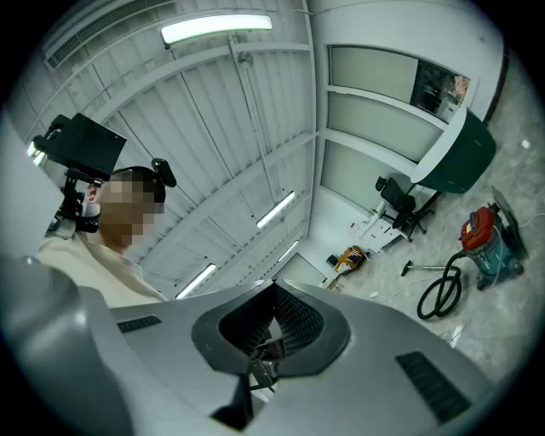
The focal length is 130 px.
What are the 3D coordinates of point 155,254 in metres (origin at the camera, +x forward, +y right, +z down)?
(1.591, -1.850, 0.557)

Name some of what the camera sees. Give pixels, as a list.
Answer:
- vacuum (481, 228)

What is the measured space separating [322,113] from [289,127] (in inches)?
30.71

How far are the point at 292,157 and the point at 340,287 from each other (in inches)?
178.72

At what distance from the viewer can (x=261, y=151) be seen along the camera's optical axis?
70.91 inches

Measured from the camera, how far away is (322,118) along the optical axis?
2179mm

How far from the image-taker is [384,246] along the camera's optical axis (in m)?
2.814

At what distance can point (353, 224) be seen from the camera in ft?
11.466

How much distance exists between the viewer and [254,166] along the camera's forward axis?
6.875 feet

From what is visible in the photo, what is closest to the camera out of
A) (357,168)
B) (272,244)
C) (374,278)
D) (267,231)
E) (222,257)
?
(374,278)

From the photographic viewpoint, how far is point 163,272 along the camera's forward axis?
1.961 m

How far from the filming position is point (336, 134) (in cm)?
220.3

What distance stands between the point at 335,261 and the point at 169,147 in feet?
20.749

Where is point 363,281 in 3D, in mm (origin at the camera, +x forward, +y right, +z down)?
(2642, 2259, 1555)

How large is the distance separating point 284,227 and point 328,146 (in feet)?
9.412

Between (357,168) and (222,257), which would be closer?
(357,168)

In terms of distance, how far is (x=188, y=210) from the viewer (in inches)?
70.08

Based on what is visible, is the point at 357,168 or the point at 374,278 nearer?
the point at 374,278
